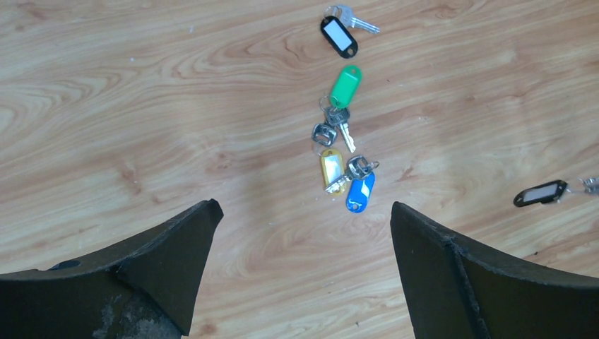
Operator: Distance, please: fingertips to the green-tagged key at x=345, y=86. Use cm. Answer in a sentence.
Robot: Distance is 20.0 cm.
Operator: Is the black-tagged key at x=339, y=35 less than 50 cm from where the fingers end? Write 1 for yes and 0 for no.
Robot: 1
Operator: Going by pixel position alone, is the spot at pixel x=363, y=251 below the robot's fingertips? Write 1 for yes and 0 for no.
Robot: 1.
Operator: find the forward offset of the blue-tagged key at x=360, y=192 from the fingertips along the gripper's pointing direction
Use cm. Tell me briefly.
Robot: Approx. 10.4 cm.
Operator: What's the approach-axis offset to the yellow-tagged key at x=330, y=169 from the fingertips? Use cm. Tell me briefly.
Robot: Around 12.0 cm to go.
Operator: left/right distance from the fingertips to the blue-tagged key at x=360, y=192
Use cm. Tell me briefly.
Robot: Just about 5.9 cm right.
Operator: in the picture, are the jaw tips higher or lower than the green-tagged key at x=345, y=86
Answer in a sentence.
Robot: In the picture, the jaw tips appear lower than the green-tagged key at x=345, y=86.
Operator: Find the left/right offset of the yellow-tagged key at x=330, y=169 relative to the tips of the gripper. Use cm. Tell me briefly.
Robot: Looks like 2.8 cm right.
